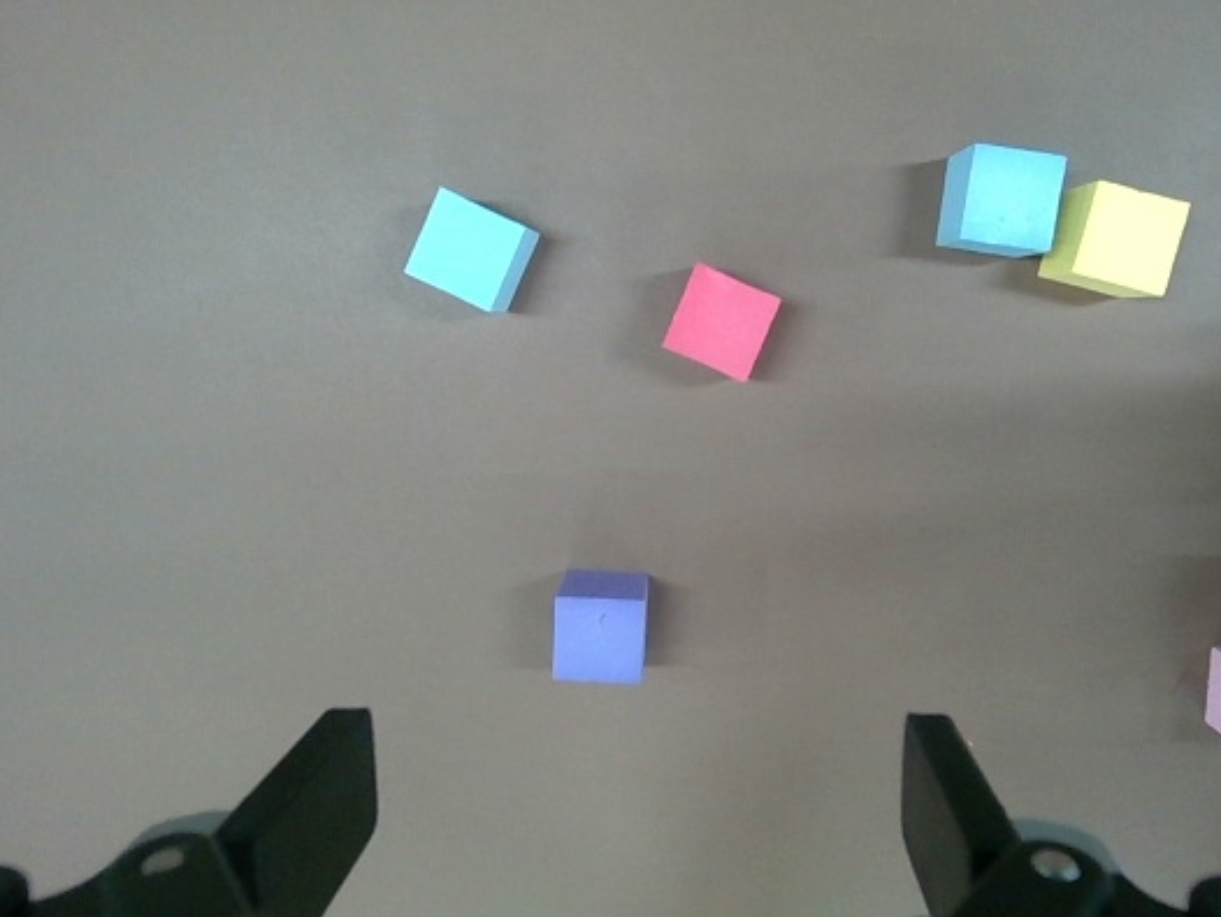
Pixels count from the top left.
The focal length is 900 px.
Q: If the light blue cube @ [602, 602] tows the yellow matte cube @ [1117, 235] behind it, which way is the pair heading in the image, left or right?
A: Left
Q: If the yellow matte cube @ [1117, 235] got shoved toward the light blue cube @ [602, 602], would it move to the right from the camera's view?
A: No
